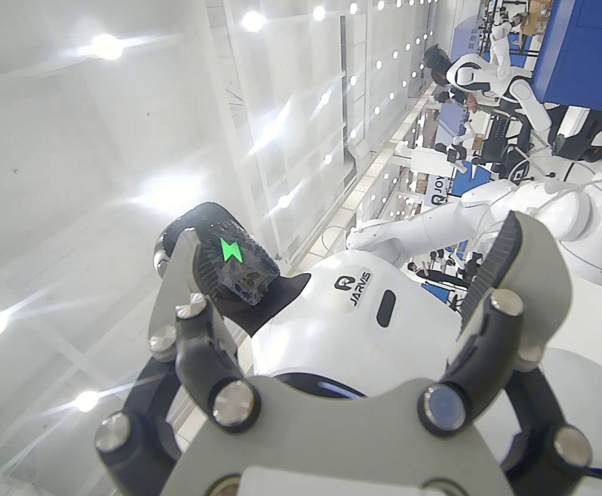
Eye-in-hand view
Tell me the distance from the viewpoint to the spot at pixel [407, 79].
About 711.1 cm from the camera.
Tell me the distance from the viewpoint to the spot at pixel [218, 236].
About 56.3 cm from the camera.
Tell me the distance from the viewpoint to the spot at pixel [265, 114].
About 445.6 cm from the camera.
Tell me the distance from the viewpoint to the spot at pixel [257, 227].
About 497.0 cm from the camera.
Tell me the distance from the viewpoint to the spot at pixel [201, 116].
About 373.5 cm from the camera.
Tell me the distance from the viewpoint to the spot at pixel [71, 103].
About 275.7 cm from the camera.
